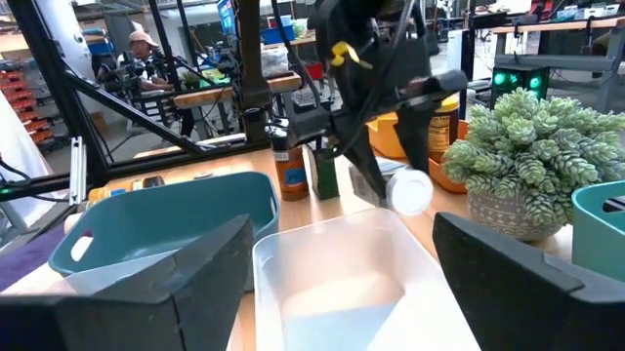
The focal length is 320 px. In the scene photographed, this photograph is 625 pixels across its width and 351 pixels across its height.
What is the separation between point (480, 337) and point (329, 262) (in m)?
0.224

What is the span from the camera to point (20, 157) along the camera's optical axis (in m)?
2.372

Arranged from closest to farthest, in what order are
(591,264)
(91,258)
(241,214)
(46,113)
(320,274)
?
(591,264) < (320,274) < (91,258) < (241,214) < (46,113)

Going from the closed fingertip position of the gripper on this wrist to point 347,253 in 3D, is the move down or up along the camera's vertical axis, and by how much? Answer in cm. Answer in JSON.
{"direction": "down", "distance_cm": 5.3}

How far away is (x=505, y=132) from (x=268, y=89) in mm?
492

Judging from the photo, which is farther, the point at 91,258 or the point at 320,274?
the point at 91,258

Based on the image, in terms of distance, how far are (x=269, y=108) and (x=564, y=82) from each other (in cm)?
329.2

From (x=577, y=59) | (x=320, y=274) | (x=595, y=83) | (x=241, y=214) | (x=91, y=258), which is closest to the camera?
(x=320, y=274)

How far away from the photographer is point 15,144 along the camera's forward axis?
2.367m

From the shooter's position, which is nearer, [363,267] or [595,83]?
[363,267]

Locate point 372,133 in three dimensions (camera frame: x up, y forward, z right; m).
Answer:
(0.086, 0.620, 0.118)

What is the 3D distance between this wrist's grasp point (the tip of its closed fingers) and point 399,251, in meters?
0.193

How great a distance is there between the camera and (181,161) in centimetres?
77.6

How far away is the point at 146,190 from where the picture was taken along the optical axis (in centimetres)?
39.2

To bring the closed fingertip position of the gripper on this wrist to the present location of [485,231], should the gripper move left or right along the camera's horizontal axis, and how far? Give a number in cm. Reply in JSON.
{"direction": "right", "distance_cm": 3.7}

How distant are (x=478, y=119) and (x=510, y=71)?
3.384m

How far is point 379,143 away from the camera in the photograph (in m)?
0.599

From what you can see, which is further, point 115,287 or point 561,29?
point 561,29

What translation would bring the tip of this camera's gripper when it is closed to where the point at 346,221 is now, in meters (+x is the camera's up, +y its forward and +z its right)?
(-0.022, 0.179, 0.020)

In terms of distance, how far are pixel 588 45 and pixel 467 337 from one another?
10.294 feet

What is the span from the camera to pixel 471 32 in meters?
3.180

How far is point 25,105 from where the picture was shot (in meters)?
3.043

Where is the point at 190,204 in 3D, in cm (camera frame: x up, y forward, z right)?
(-3.5, 40.5, -15.6)

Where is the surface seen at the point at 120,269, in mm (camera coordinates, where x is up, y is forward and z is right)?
(-75, 255, -156)

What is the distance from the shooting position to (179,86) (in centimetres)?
166.3

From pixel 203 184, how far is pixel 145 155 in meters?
0.568

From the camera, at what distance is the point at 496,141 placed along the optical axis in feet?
0.991
